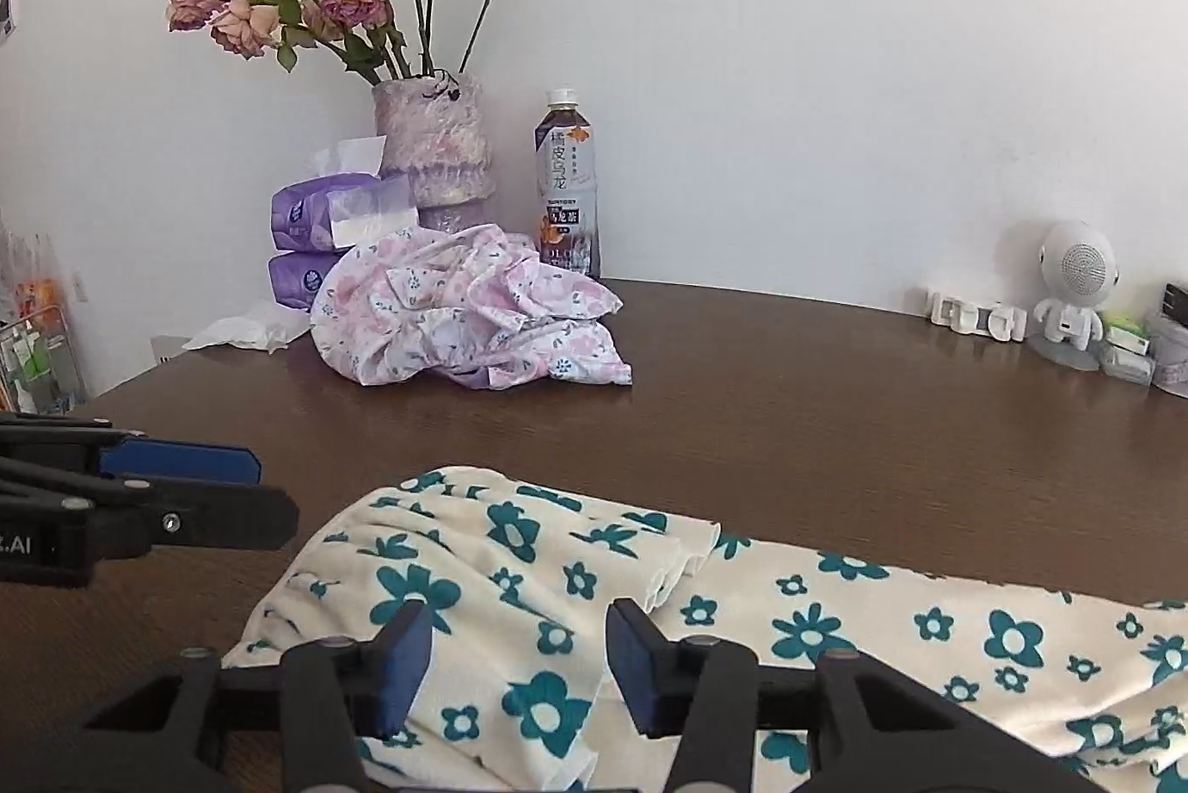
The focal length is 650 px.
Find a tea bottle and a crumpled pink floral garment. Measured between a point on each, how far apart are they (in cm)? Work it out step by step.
Tea bottle: at (569, 188), depth ≈ 62.4 cm
Crumpled pink floral garment: at (469, 319), depth ≈ 43.2 cm
Offset in the image plane ≈ 20.2 cm
Depth offset = 62.4 - 43.2 = 19.2 cm
Distance = sqrt(offset in the image plane^2 + depth offset^2) = sqrt(20.2^2 + 19.2^2) = 27.9 cm
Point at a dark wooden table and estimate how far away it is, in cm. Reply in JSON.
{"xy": [821, 410], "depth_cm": 38.2}
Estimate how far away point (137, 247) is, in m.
1.189
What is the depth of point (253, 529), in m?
0.165
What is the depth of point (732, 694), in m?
0.079
